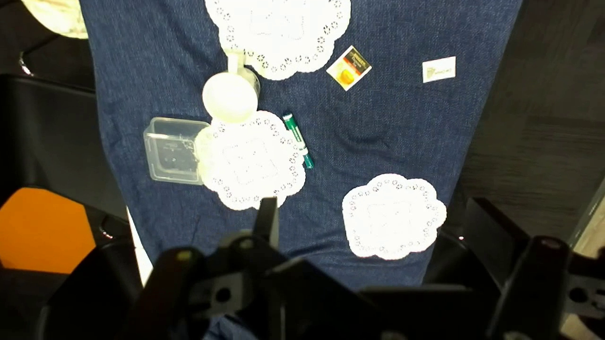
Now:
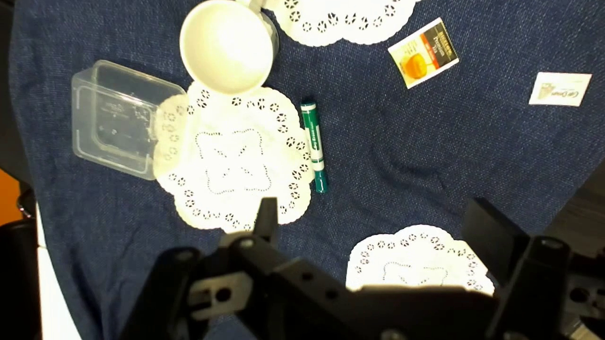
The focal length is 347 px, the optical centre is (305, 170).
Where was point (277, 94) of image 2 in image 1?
[266, 113]
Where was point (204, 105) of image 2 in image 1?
[223, 130]
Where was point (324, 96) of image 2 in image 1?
[295, 107]
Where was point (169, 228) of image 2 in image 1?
[219, 215]
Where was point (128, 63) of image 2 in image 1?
[171, 115]
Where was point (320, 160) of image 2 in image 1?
[304, 147]
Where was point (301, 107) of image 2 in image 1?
[283, 118]
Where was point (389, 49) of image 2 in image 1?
[327, 70]
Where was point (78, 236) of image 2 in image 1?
[161, 234]
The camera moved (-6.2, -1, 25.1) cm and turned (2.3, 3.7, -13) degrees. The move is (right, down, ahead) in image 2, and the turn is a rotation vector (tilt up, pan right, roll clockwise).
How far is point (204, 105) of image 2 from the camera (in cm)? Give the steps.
Match in image 1: (223, 130)
Lens distortion: small
With the camera's turn undone = (223, 130) rotated by (-2.3, -3.7, 13) degrees = (209, 123)
Disparity in y = 123 − 105 = 18 px
Pixels from centre = 123 − 170 = -47 px
Depth = (focal length × move down − pixels from centre × move ahead) / disparity = (347 × (-1) − (-47) × 25.1) / 18 = (-347 − (-1179.7)) / 18 = 832.7 / 18 = 46.3 cm
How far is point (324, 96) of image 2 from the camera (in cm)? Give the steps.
Match in image 1: (295, 107)
Lens distortion: small
With the camera's turn undone = (295, 107) rotated by (-2.3, -3.7, 13) degrees = (286, 118)
Disparity in x = 286 − 324 = -38 px
Pixels from centre = 286 − 305 = -19 px
Depth = (focal length × move right − pixels from centre × move ahead) / disparity = (347 × (-6.2) − (-19) × 25.1) / (-38) = (-2151.4 − (-476.9)) / (-38) = -1674.5 / (-38) = 44.1 cm
